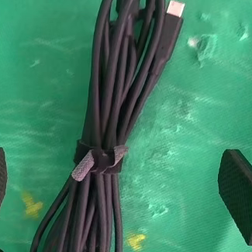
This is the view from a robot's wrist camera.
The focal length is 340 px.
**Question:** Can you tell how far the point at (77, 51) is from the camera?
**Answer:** Approximately 18.3 cm.

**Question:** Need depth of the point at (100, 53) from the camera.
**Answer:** It's roughly 15.9 cm from the lens.

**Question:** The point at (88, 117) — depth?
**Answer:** Roughly 16.7 cm from the viewpoint.

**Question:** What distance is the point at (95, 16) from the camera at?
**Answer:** 18.1 cm or so.

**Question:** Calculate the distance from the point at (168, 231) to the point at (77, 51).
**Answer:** Estimated: 11.8 cm.

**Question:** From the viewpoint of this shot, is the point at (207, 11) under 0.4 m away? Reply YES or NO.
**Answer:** YES

